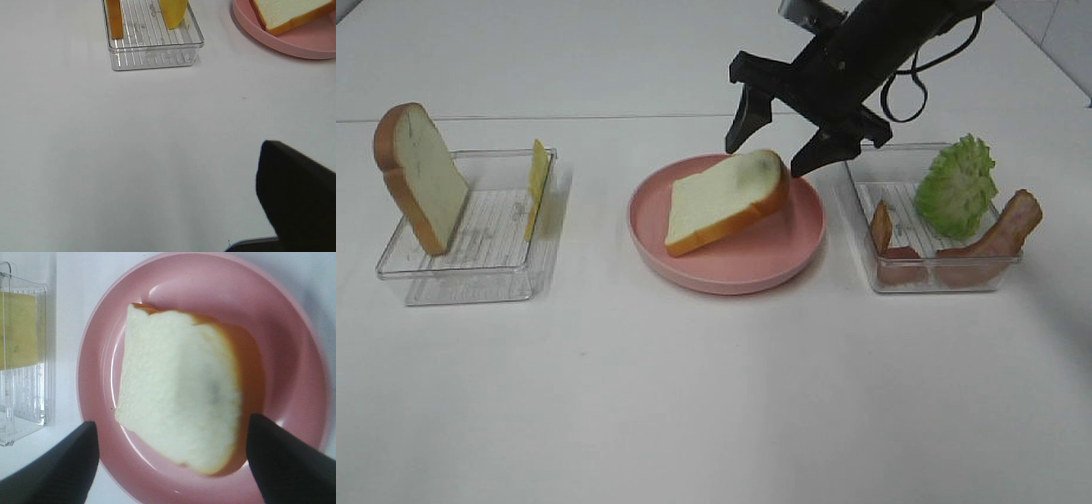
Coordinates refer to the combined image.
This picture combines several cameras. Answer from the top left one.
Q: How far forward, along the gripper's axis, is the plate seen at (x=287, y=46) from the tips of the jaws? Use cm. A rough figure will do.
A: Approx. 36 cm.
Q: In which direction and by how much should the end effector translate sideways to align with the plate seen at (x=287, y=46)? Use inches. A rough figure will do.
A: For the plate seen at (x=287, y=46): 10 in right.
